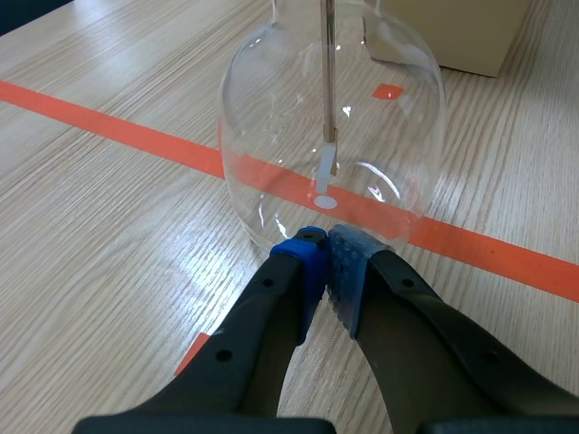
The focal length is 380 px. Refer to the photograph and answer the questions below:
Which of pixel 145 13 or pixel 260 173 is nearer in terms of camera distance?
pixel 260 173

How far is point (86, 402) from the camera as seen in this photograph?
0.474 ft

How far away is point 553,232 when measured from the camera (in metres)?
0.178

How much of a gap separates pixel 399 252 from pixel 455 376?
0.103 meters

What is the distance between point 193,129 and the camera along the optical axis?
0.827ft

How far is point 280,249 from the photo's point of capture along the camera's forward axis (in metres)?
0.124

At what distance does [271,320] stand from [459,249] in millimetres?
121

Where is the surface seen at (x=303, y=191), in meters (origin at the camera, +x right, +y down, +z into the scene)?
(0.008, -0.014, 0.201)

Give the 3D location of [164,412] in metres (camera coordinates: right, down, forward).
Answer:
(-0.022, 0.034, 0.065)

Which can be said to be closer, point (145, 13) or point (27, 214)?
point (27, 214)

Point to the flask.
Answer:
(276, 135)

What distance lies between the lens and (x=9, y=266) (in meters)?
0.191

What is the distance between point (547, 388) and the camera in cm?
6.8

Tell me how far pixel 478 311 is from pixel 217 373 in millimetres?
125

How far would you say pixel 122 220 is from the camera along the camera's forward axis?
0.204 m

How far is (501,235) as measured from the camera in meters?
0.179

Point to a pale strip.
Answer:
(324, 168)

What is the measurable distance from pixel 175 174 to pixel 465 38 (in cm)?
21.5

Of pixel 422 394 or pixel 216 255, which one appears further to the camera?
pixel 216 255
